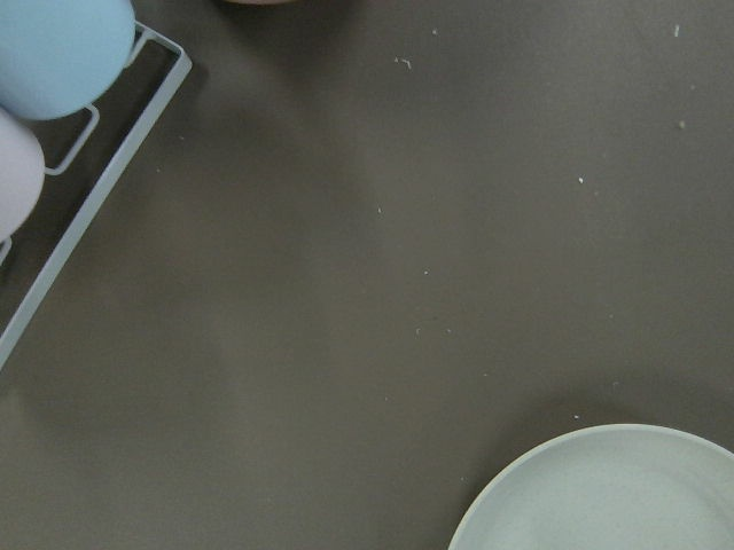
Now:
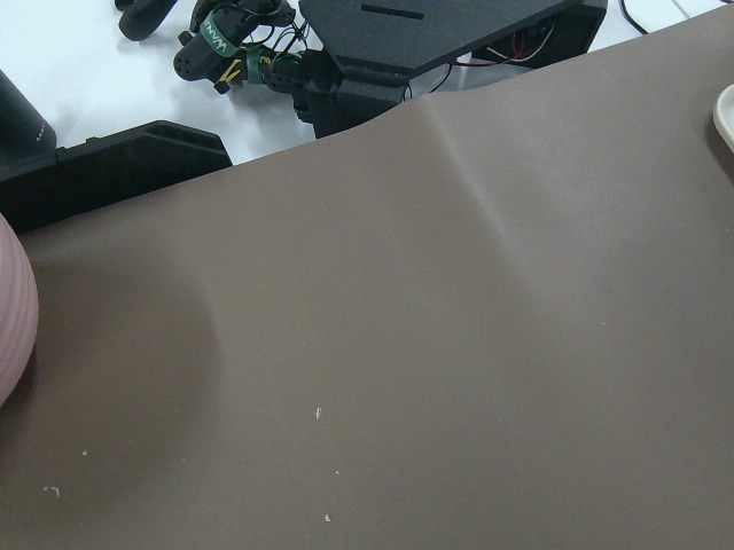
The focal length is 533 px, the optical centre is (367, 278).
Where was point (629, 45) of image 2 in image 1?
out of view
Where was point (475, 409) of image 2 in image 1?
out of view
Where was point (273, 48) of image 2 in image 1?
out of view
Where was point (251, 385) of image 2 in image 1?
out of view
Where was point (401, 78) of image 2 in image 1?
out of view
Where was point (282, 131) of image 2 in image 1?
out of view
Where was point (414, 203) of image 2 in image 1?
out of view
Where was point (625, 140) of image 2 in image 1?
out of view
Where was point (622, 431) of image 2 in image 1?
out of view
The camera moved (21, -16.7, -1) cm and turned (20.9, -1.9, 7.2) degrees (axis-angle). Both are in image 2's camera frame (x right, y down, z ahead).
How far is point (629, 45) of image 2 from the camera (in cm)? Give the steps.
Same point in image 1: out of view, so can't triangulate
Depth by eye ≈ 44.3 cm
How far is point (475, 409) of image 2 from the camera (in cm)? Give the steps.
Same point in image 1: out of view, so can't triangulate
Depth by eye ≈ 32.8 cm
